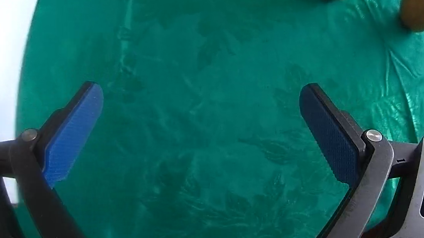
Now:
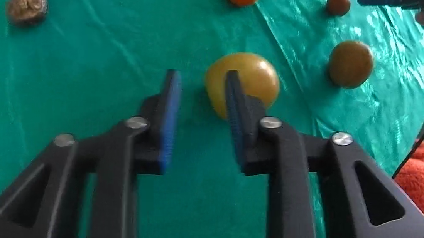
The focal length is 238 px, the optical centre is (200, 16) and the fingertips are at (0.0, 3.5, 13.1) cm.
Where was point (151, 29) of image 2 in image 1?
out of view
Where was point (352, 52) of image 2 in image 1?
out of view
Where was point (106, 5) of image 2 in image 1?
out of view
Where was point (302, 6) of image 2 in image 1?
out of view
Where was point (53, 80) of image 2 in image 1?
out of view
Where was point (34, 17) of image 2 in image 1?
out of view
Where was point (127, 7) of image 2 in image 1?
out of view
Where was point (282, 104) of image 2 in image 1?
[359, 27]
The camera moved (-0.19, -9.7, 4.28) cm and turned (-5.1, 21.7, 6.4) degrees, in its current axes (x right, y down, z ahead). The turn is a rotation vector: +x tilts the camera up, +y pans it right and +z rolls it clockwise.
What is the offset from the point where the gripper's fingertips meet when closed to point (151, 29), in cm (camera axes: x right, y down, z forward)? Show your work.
Match in image 1: out of view, so can't triangulate
Estimated depth ~ 19.9 cm
Right of the camera ~ -4.2 cm
Down from the camera ~ 1.2 cm
From the fingertips = (right, down, depth) - fingertips = (-4.2, 1.2, 19.9) - (0.0, 3.5, 13.1) = (-4.2, -2.3, 6.8) cm
Between the fingers? no
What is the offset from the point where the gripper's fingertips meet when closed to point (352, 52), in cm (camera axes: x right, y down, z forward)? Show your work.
Match in image 1: out of view, so can't triangulate
Estimated depth ~ 18.6 cm
Right of the camera ~ 14.0 cm
Down from the camera ~ 3.4 cm
From the fingertips = (right, down, depth) - fingertips = (14.0, 3.4, 18.6) - (0.0, 3.5, 13.1) = (14.0, -0.1, 5.5) cm
Between the fingers? no
